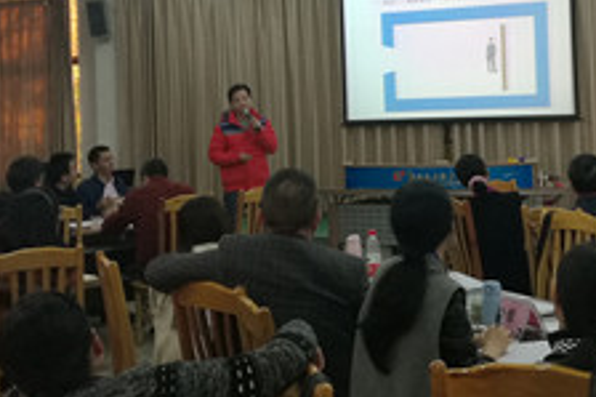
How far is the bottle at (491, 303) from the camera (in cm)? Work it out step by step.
Edges: (492, 280), (490, 327)
Actual span ≈ 16.7 cm
Span in the image = sqrt((492 - 490)^2 + (327 - 280)^2) = 47 px
Focal length ≈ 1040 px
Depth = focal length * actual span / span in the image = 1040 * 16.7 / 47 = 369.5 cm
